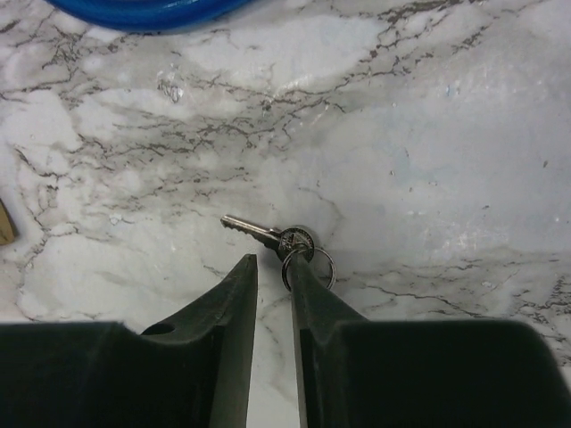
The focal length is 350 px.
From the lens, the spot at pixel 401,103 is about 5.1 inches away.
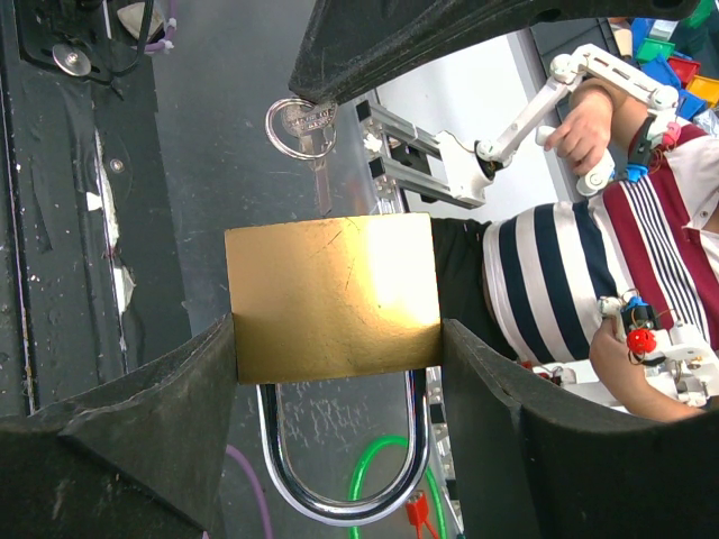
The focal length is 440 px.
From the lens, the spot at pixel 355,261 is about 5.3 inches away.
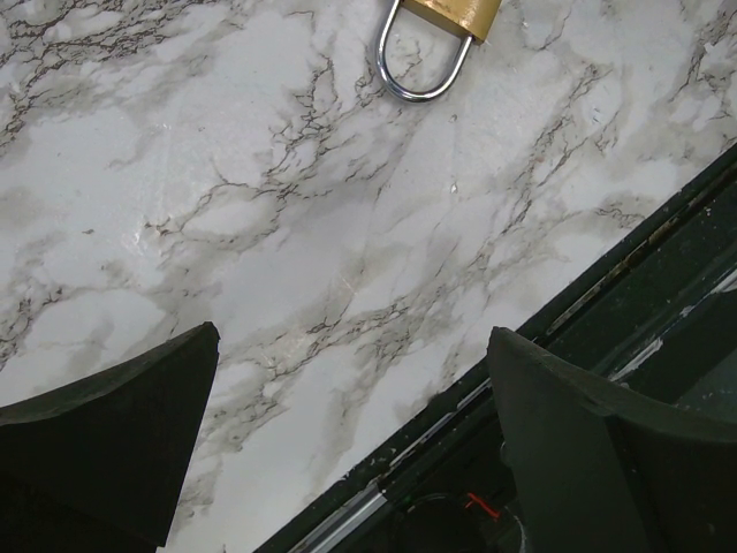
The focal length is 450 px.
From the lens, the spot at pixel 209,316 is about 11.4 inches away.
